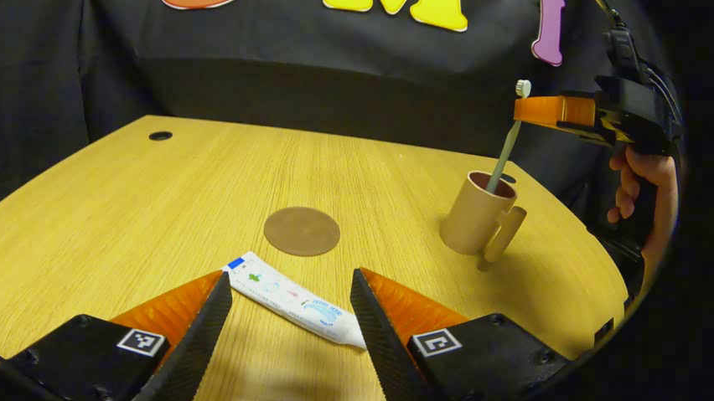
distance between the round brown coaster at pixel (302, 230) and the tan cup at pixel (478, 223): 21.3 cm
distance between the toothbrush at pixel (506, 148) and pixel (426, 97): 39.2 cm
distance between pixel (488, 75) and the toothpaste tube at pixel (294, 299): 71.7 cm
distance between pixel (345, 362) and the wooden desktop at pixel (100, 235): 30.2 cm
